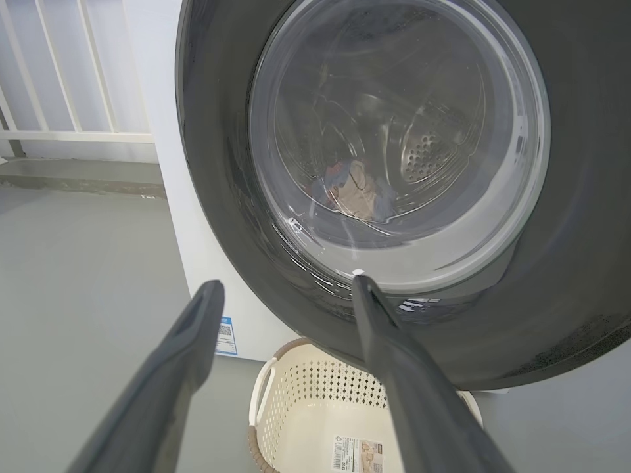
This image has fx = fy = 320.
> Which one is closer to the lens, the spot at (520, 427) or the white railing @ (71, 136), in this image?
the spot at (520, 427)
> How far does the spot at (12, 92) sit from the white railing @ (71, 136)?
298mm
> I want the one farther from the camera, the spot at (59, 246) or the spot at (67, 90).
the spot at (67, 90)
> how far away is the spot at (67, 90) from the spot at (58, 248)
645mm
